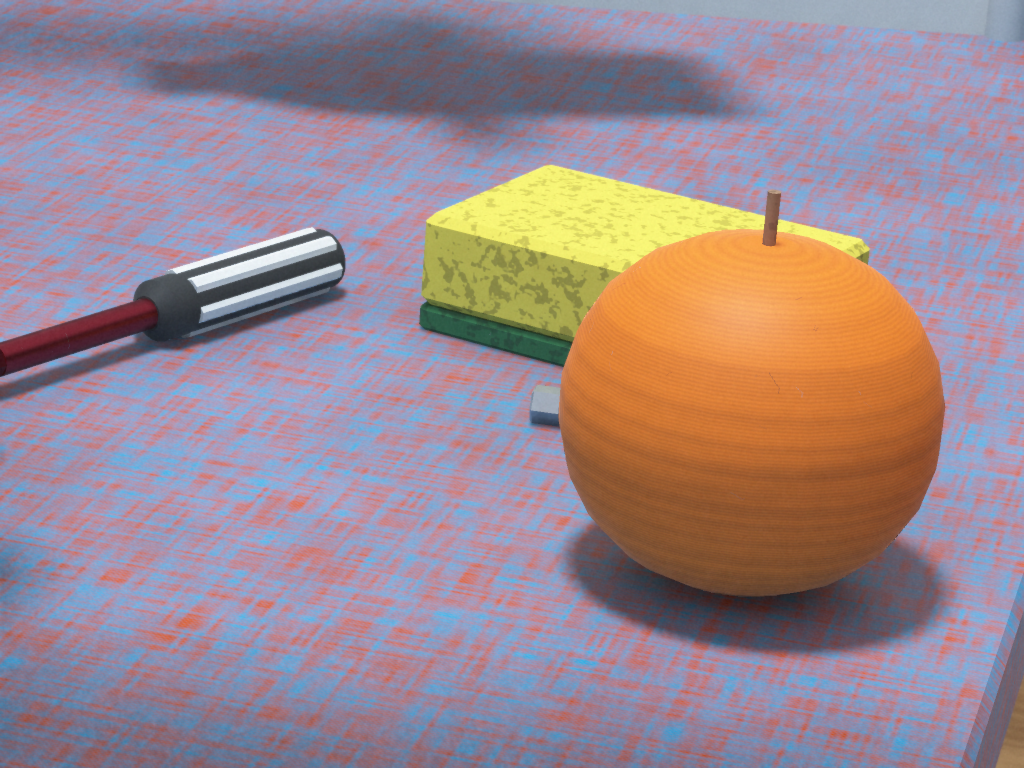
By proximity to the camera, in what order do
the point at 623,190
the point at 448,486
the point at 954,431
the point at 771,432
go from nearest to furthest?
the point at 771,432 < the point at 448,486 < the point at 954,431 < the point at 623,190

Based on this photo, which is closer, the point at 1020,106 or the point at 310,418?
the point at 310,418

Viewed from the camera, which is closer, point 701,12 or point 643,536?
point 643,536

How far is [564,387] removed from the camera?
61.7 cm

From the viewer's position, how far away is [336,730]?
560mm

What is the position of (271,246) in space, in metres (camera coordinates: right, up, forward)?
(-0.055, 0.031, 0.755)

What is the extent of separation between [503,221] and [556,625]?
0.158 meters

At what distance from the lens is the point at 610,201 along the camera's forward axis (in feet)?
2.502

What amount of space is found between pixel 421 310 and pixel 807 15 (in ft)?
1.107

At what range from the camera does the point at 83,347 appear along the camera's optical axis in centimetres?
70.8

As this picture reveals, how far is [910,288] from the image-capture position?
0.808 metres

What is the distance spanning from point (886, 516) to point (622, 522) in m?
0.048

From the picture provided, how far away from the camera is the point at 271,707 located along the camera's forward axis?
56.6 cm

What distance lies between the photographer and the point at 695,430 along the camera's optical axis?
0.590 meters

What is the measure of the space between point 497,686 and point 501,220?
18.5 cm

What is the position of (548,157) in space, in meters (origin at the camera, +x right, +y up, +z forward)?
(0.010, 0.061, 0.890)

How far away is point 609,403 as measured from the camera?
600 millimetres
